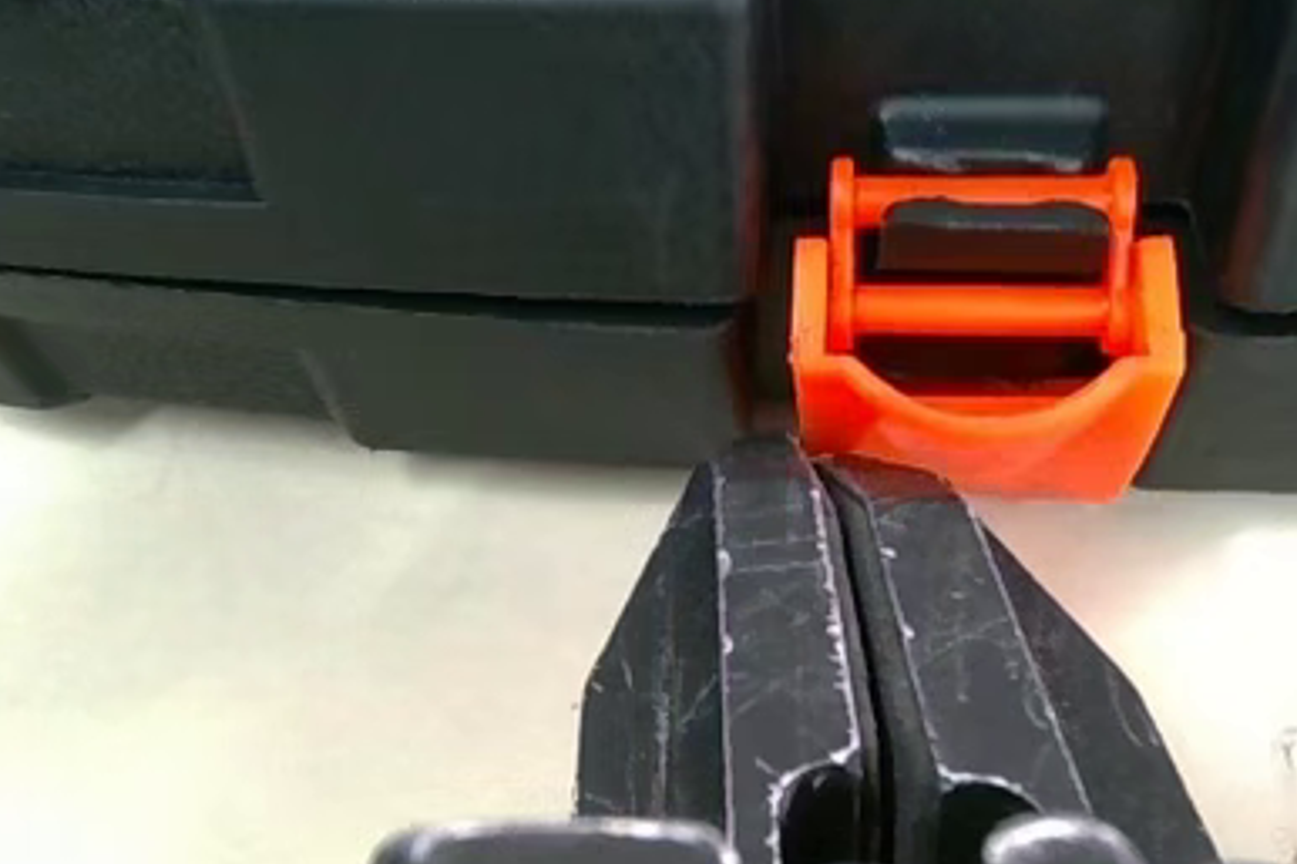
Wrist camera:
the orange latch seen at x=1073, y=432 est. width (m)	0.03
